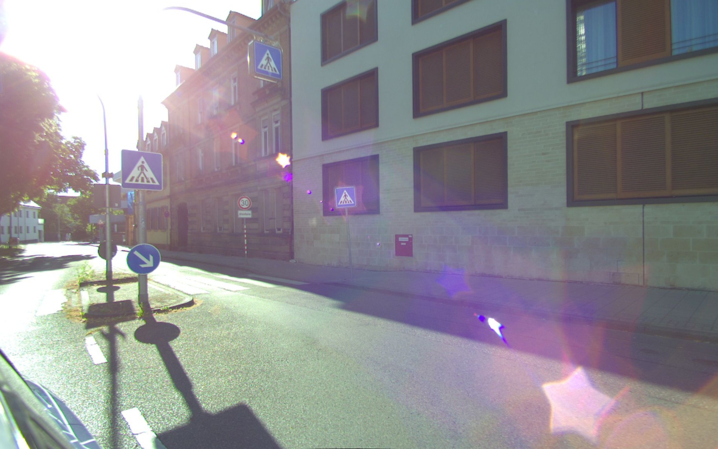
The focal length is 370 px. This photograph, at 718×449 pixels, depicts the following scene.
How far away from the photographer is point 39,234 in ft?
261

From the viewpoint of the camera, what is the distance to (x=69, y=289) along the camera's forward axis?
975cm

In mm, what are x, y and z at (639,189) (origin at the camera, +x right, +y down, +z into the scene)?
(6520, -735, 8506)

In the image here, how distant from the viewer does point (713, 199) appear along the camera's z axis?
300 inches

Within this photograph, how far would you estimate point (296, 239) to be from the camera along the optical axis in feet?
54.4

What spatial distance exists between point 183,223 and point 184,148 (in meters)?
6.12

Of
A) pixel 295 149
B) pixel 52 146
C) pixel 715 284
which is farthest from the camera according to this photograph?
pixel 52 146

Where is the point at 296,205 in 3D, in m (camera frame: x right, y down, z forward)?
(-2.54, -0.75, 16.54)

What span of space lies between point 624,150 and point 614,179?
2.18 feet

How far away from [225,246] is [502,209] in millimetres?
16854

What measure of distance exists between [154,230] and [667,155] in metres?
35.9

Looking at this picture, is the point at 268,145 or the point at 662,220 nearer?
the point at 662,220

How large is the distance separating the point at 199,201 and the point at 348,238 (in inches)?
618

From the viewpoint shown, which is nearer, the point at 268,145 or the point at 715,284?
the point at 715,284

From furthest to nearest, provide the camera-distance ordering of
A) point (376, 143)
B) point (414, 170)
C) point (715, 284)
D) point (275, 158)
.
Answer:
point (275, 158)
point (376, 143)
point (414, 170)
point (715, 284)

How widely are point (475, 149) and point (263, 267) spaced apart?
9.11m

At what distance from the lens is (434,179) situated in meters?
12.0

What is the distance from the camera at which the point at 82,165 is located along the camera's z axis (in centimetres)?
3607

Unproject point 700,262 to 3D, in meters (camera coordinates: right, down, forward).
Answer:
(7.21, 0.78, 7.74)

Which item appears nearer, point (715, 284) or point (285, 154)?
point (715, 284)

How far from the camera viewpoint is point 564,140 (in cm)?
932

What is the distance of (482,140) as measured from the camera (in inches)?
430

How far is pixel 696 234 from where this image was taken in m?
7.79
